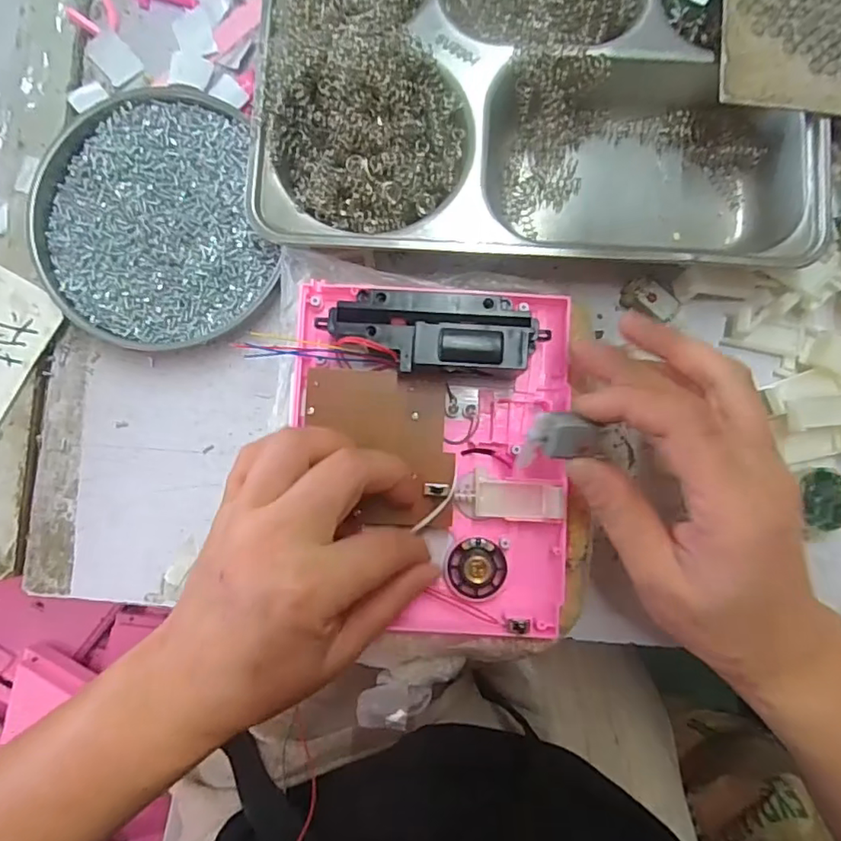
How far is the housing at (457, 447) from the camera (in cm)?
26.3
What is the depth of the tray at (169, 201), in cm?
30.3
